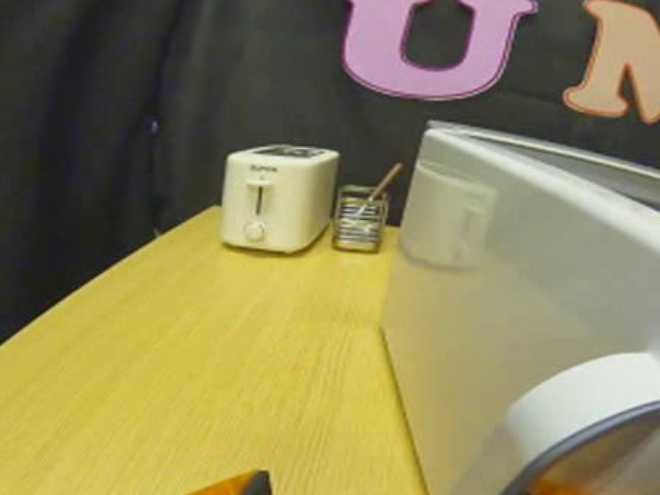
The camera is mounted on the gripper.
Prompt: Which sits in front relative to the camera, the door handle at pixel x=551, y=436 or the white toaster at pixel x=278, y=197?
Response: The door handle.

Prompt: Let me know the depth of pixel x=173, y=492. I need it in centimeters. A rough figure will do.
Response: 24 cm.

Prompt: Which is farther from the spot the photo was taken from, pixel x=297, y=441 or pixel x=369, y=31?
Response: Pixel x=369, y=31.

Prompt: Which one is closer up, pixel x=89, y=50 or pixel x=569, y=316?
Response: Pixel x=569, y=316.

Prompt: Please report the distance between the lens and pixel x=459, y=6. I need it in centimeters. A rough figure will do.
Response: 64 cm.

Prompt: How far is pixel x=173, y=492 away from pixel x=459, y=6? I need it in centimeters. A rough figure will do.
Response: 78 cm.

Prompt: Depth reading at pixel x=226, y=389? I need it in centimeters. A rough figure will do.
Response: 36 cm.

